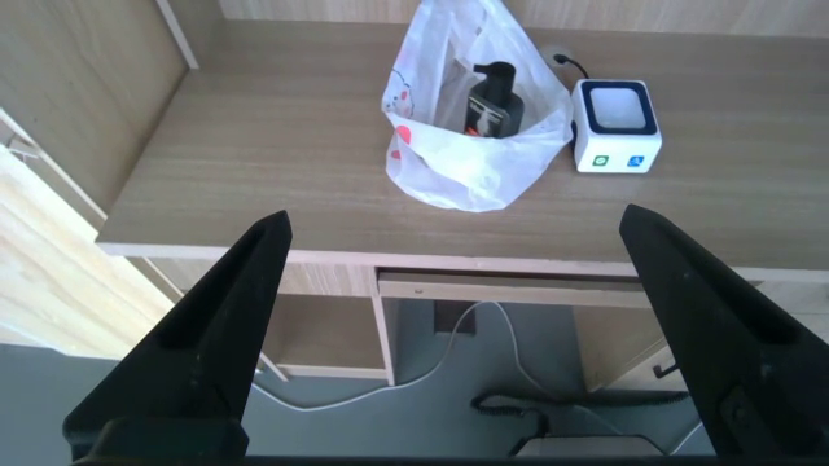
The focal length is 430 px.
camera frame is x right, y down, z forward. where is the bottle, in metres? (0.091, -0.149, 0.477)
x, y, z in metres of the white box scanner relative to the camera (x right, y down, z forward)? (0.250, -0.137, 0.521)
